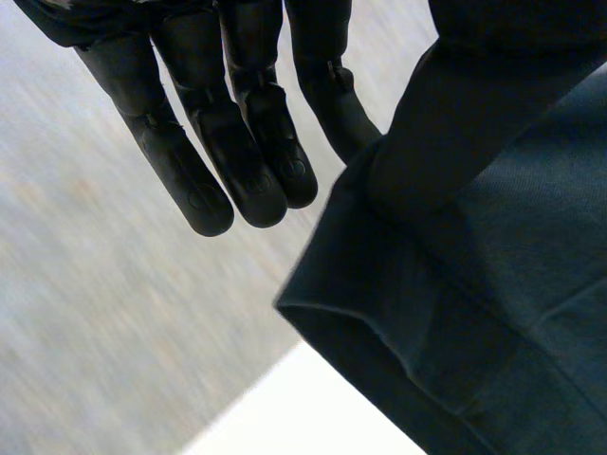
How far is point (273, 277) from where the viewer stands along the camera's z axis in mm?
617

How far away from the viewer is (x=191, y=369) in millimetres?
574

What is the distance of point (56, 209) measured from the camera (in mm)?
496

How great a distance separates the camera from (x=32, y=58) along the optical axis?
0.475m

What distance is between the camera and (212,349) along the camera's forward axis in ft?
1.917

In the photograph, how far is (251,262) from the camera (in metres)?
0.602

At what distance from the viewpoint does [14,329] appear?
1.587 ft

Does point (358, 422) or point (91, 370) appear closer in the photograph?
point (358, 422)

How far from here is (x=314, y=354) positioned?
0.594m

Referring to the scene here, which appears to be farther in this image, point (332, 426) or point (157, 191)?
point (157, 191)

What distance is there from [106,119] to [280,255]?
325 millimetres

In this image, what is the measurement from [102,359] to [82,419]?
0.285 ft

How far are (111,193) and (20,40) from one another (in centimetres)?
21.6

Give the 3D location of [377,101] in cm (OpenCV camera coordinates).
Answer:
(13.3, -23.6, 67.8)

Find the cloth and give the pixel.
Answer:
[493, 284]

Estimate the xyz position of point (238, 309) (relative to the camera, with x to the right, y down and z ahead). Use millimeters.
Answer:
(-105, 126, 596)

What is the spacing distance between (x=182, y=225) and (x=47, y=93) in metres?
0.243
